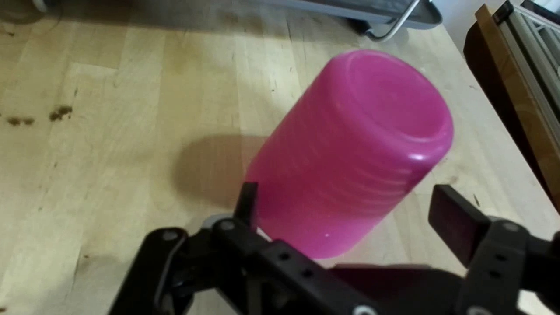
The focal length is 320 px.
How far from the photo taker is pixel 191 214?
158mm

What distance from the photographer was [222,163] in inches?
7.07

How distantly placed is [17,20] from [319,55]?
19.9 cm

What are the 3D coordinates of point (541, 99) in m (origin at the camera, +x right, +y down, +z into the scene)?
(0.408, -0.092, 0.505)

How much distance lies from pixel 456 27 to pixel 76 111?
0.818 m

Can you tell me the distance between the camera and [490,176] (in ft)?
0.832

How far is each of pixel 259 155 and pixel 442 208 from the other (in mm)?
91

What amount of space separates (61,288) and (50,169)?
0.054 m

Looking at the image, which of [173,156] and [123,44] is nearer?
[173,156]

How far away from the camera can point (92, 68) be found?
0.603 feet

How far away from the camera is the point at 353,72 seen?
123mm

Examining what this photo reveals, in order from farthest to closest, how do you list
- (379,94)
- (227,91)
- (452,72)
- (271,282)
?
(452,72)
(227,91)
(379,94)
(271,282)

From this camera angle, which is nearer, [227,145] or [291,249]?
[291,249]

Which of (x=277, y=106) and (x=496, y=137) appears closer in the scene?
(x=277, y=106)

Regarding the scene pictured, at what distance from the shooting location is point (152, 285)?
3.35 inches

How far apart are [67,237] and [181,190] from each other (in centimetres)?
5.1

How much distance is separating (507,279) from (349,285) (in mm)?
40

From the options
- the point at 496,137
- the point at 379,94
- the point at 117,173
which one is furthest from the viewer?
the point at 496,137

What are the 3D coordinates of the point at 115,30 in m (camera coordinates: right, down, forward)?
(-0.107, -0.082, 0.205)

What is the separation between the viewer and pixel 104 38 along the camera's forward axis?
7.82 inches

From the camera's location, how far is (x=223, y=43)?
0.767 ft

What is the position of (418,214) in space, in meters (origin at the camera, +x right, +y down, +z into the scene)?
(0.088, 0.036, 0.208)

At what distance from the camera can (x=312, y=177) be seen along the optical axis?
0.131 m
